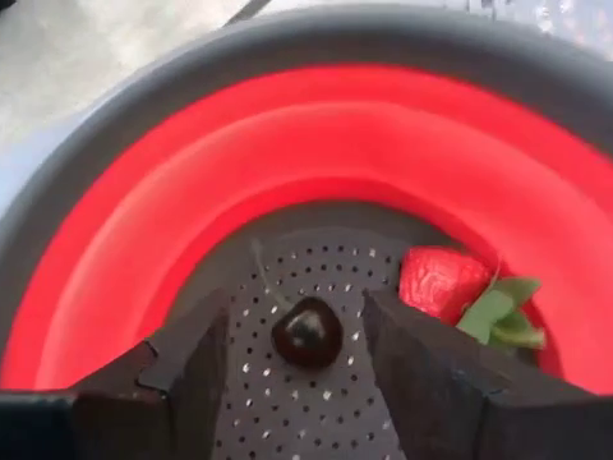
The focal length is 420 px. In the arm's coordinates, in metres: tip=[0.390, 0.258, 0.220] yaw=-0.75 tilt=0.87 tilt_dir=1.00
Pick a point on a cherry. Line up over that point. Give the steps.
Cherry: at (307, 334)
Spot straight below the gripper: (315, 349)
Offset right in the picture ≈ -0.003 m
Offset up in the picture ≈ 0.006 m
Picture right, in the arm's axes = (cos(yaw), sin(yaw)) = (cos(-0.75), sin(-0.75)) = (0.732, -0.682)
Picture up, in the arm's axes = (-sin(yaw), cos(yaw)) = (0.682, 0.732)
Move = offset right × picture right + offset up × picture up = -0.003 × (0.732, -0.682) + 0.006 × (0.682, 0.732) = (0.002, 0.006) m
New position = tip + move = (0.390, 0.258) + (0.002, 0.006) = (0.392, 0.264) m
Distance to move = √(0.002² + 0.006²) = 0.006 m
Already lined up (within 0.02 m)? 0.006 < 0.02, so yes
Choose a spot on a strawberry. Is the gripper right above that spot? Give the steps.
Strawberry: at (445, 281)
Spot straight below the gripper: (315, 349)
Offset right in the picture ≈ 0.044 m
Offset up in the picture ≈ 0.015 m
Picture right, in the arm's axes = (cos(yaw), sin(yaw)) = (cos(-0.75), sin(-0.75)) = (0.732, -0.682)
Picture up, in the arm's axes = (-sin(yaw), cos(yaw)) = (0.682, 0.732)
Move = offset right × picture right + offset up × picture up = 0.044 × (0.732, -0.682) + 0.015 × (0.682, 0.732) = (0.042, -0.019) m
New position = tip + move = (0.390, 0.258) + (0.042, -0.019) = (0.432, 0.239) m
Distance to move = √(0.042² + (-0.019)²) = 0.046 m
Lined up (within 0.02 m)? 0.046 ≥ 0.02, so no
